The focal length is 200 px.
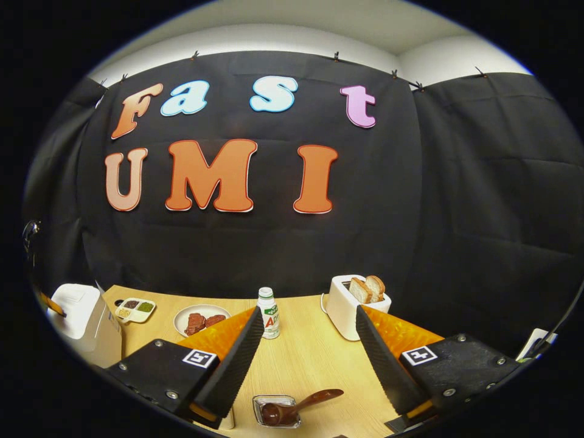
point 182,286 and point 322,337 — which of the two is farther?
point 182,286

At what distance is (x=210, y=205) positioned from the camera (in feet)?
2.397

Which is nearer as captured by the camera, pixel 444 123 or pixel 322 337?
pixel 322 337

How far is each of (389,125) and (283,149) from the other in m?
0.586

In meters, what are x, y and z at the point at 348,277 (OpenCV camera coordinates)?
(0.182, 0.213, 0.589)

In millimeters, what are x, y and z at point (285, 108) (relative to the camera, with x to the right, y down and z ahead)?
(-37, -536, 717)

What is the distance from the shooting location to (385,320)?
0.359ft

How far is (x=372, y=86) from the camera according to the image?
76.4cm

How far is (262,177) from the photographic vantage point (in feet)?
2.457

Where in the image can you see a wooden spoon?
(300,405)

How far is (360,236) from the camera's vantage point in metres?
0.862

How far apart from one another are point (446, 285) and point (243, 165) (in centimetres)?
107.5

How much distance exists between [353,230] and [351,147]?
16.91 inches

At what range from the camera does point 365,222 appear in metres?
0.857

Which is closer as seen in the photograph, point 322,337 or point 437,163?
point 322,337

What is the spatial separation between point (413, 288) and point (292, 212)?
0.771 metres

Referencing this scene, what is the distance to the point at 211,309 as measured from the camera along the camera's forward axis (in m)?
0.600

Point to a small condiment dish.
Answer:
(135, 309)

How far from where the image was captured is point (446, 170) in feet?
2.372
